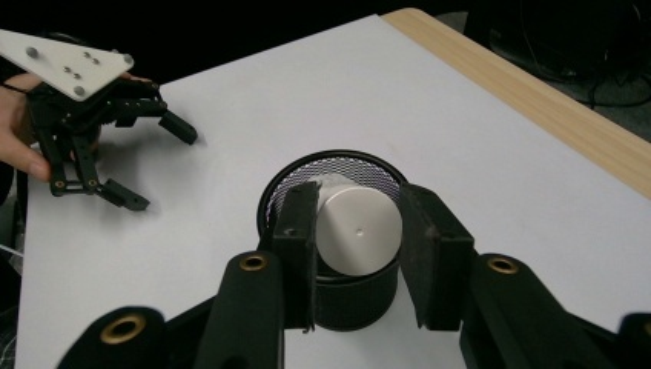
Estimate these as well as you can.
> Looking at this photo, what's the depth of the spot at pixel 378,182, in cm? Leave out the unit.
21.4
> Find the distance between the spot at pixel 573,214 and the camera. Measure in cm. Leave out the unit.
28.6
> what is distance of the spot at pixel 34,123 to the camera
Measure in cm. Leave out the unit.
27.0
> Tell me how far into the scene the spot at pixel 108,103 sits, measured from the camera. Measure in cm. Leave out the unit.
31.0
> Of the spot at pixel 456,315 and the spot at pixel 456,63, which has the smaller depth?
spot at pixel 456,315
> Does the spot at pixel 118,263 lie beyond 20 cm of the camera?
yes
